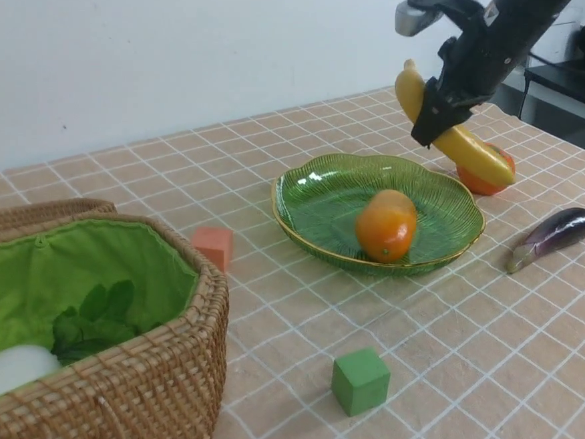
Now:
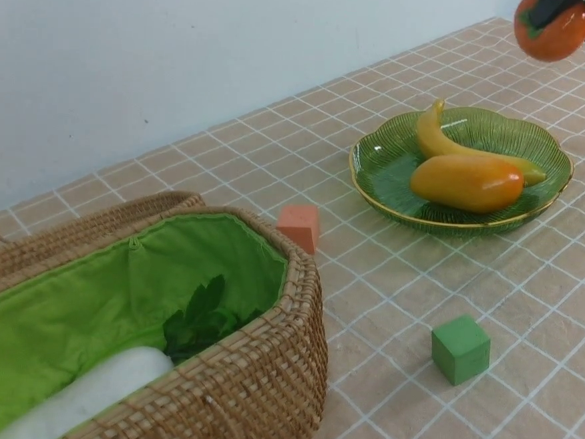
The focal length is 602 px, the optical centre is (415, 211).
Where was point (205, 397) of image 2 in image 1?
[97, 397]
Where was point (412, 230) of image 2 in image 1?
[326, 265]
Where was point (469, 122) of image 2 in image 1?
[393, 170]
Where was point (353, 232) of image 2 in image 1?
[267, 260]
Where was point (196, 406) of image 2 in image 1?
[87, 406]
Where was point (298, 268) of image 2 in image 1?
[208, 283]
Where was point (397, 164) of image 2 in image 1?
[319, 201]
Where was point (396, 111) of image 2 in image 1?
[323, 151]
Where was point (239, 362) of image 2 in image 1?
[137, 366]
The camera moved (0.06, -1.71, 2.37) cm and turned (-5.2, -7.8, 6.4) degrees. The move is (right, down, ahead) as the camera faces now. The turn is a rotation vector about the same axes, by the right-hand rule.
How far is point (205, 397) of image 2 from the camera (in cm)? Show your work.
Same point in image 1: (97, 397)
Lens distortion: small
Without the rotation = (97, 397) rotated by (5.2, 7.8, -6.4) degrees = (219, 357)
Shift in y = 357 - 397 = -40 px
Pixels from centre = 357 - 211 = 146 px
Depth = (focal length * move down - pixels from centre * move ahead) / shift = (602 * (-1.71) - 146 * 2.37) / (-40) = (-1029.42 - 346.02) / (-40) = -1375.44 / (-40) = 34.4 cm
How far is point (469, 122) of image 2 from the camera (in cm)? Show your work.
Same point in image 1: (393, 170)
Lens distortion: small
Without the rotation = (393, 170) rotated by (5.2, 7.8, -6.4) degrees = (468, 113)
Shift in y = 113 - 122 = -9 px, too small to triangulate
Depth by eye ~ 76.9 cm
